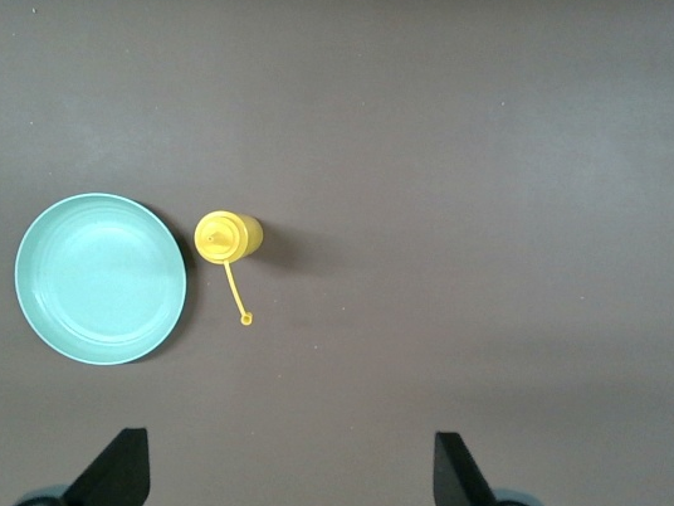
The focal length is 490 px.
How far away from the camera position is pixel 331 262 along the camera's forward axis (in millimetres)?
570

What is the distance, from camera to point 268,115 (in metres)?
0.558

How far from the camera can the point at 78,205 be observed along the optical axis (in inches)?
21.71

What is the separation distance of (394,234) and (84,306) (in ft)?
1.233

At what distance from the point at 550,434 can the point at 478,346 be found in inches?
5.60

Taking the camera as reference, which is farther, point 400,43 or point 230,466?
point 230,466

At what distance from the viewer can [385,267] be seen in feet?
1.870

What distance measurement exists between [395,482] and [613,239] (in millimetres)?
389

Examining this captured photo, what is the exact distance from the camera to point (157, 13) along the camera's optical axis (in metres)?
0.550

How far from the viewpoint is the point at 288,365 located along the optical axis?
58.0 cm

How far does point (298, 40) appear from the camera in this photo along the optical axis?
55.2cm

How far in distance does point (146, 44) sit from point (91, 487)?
55.2 centimetres

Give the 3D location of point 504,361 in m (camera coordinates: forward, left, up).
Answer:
(0.580, -0.200, -0.130)

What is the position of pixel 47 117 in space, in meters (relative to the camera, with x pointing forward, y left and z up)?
(0.560, 0.338, 0.158)

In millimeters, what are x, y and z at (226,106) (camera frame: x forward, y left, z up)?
(558, 126, 168)

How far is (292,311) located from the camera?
0.575 metres

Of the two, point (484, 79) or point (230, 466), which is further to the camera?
point (230, 466)

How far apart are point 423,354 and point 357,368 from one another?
0.261 feet

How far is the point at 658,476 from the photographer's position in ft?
1.937

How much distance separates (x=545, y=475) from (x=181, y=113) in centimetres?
61.3
